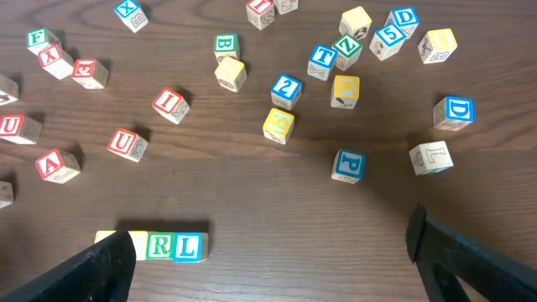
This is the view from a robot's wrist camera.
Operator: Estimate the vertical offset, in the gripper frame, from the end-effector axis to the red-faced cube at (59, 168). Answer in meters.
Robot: 0.086 m down.
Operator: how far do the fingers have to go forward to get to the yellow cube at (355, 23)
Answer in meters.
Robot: Roughly 0.331 m.
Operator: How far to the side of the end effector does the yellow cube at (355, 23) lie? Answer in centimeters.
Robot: 11.8 cm right.
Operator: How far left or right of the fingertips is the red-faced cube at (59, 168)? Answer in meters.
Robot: 0.254 m left.
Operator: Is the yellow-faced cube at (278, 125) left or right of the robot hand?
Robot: Right.
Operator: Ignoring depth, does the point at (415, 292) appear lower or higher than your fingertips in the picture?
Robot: Lower.
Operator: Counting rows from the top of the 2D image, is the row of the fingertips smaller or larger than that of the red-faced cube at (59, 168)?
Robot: Larger.
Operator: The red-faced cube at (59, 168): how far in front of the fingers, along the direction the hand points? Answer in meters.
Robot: Roughly 0.217 m.
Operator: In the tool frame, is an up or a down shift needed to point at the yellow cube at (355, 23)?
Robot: Up.
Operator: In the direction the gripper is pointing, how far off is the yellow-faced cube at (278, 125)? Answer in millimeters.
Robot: Roughly 237 mm.
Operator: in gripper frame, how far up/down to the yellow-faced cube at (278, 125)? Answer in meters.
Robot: 0.038 m down.
